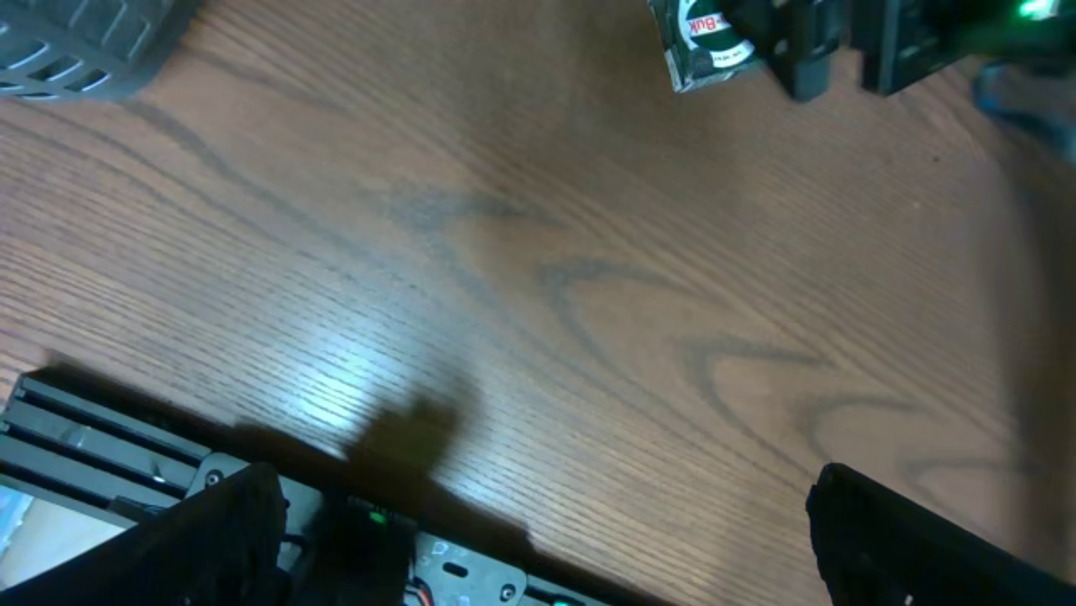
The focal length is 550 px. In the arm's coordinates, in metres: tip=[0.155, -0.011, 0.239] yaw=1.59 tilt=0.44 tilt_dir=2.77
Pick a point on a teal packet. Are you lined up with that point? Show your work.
Teal packet: pixel (712, 56)
Spot straight below the gripper: (470, 336)
Error right in the picture ≈ 0.141 m
Error up in the picture ≈ 0.170 m
Picture right, in the arm's axes = (cos(yaw), sin(yaw)) = (cos(1.59), sin(1.59)) = (-0.019, 1.000)
Picture up, in the arm's axes = (-sin(yaw), cos(yaw)) = (-1.000, -0.019)
Move = error right · picture right + error up · picture up = 0.141 · (-0.019, 1.000) + 0.170 · (-1.000, -0.019) = (-0.173, 0.138) m
Target = tip + move = (0.155, -0.011) + (-0.173, 0.138) = (-0.018, 0.127) m
Length of the move = √((-0.173)² + 0.138²) = 0.221 m
Lined up (within 0.02 m)? 0.221 ≥ 0.02, so no
